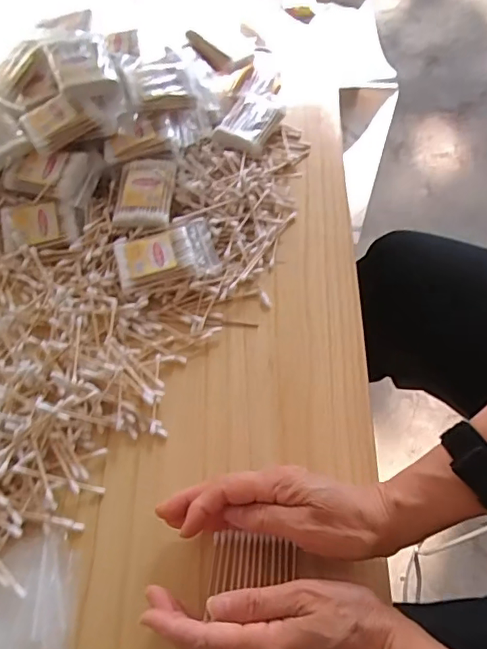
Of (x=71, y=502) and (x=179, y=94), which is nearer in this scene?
(x=71, y=502)

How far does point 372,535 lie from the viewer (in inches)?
12.01

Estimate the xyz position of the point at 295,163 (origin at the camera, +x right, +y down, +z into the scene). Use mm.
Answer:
(55, -170, 550)

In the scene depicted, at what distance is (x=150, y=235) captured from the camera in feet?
1.581

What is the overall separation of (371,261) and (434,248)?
0.067 metres

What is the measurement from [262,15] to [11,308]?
61.0 cm

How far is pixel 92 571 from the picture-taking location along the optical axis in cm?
35.1

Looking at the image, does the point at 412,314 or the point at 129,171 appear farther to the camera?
the point at 412,314

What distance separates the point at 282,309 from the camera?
46.7cm

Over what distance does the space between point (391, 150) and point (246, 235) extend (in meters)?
0.849

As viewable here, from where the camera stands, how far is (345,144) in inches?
29.73

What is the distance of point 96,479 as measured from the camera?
1.267ft

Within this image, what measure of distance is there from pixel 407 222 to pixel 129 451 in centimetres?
96.6

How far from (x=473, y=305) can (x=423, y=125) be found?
0.886m

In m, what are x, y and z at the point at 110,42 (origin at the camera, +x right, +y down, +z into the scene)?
(-0.151, -0.320, 0.588)

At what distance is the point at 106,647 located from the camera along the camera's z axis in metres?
0.335

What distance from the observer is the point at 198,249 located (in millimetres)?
472

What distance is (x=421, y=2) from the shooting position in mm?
1480

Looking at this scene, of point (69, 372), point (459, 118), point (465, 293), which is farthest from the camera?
point (459, 118)

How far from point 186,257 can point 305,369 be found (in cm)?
14.7

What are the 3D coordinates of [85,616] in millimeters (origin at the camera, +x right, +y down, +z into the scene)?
(-111, 205, 336)

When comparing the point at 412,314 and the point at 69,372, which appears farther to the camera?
the point at 412,314

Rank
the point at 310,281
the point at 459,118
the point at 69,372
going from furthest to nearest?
the point at 459,118 → the point at 310,281 → the point at 69,372
